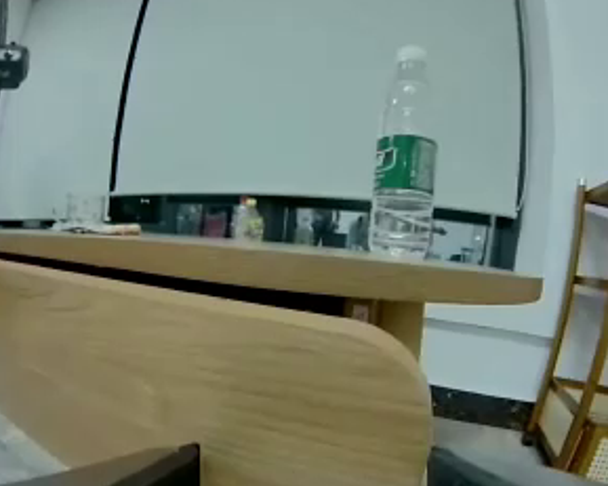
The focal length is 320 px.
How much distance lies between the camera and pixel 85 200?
2.167 ft

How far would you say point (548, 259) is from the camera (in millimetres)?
707

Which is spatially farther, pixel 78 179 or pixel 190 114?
pixel 78 179

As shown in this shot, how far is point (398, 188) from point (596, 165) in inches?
30.83

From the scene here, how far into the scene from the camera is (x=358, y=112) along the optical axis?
1.101 metres

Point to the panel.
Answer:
(205,398)

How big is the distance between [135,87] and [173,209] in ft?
2.253

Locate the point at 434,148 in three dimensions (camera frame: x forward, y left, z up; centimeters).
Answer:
(30.6, -12.9, 9.7)

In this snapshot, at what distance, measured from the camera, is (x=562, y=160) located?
699mm

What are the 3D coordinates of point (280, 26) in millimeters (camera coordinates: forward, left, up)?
(1211, 95, 886)

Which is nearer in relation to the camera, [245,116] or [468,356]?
[468,356]

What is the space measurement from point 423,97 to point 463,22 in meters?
1.043

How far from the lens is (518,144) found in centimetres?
92.4

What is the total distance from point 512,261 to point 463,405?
494mm

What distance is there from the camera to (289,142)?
3.874ft

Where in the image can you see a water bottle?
[404, 167]

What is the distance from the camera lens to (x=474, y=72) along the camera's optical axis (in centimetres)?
97.6

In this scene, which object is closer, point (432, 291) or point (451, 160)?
point (432, 291)

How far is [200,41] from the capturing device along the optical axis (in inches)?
52.63
